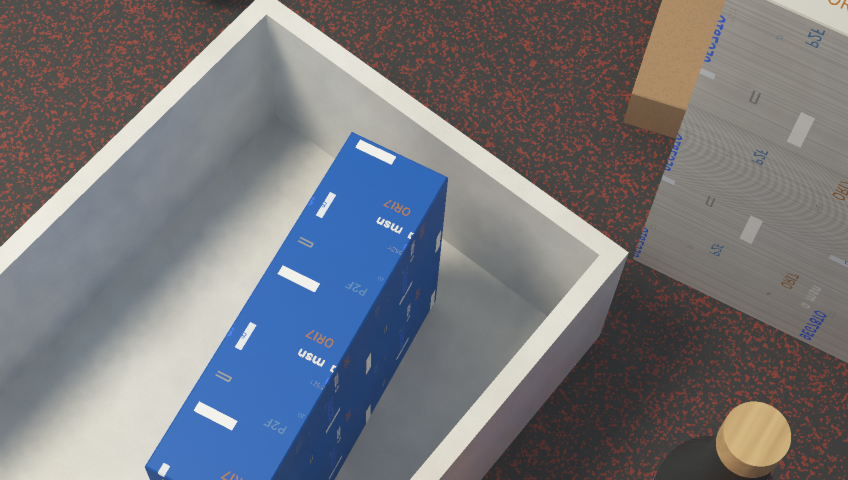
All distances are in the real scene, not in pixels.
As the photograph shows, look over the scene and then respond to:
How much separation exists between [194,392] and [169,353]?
7.31 inches

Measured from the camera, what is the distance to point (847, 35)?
2.384 ft

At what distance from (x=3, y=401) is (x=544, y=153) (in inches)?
14.39

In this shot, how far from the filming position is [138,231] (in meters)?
0.97

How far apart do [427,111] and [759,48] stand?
213mm

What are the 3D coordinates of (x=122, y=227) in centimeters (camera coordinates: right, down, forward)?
(-17.6, -0.7, 95.0)

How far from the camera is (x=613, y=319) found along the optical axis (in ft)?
3.25

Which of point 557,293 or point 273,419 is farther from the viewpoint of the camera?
point 557,293

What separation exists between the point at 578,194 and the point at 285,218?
18.5 cm

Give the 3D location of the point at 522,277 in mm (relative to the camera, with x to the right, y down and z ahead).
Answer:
(59, 22, 967)

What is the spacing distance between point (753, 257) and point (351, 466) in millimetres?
261

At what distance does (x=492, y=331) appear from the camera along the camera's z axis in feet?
3.22

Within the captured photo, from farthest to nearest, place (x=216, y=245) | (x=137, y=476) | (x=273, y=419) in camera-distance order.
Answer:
(x=216, y=245), (x=137, y=476), (x=273, y=419)

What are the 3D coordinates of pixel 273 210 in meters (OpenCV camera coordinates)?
(-0.093, -0.018, 1.010)

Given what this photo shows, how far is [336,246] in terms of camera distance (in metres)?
0.82

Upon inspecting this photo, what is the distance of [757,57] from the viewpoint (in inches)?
30.40

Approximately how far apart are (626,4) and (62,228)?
41.7 cm

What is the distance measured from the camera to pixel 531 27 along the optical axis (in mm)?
1077

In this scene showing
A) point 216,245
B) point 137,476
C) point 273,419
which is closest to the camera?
point 273,419

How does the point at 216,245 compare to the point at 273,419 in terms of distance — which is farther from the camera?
the point at 216,245

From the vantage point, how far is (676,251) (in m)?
0.97

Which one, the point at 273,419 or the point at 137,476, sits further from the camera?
the point at 137,476

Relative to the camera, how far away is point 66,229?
0.89 meters
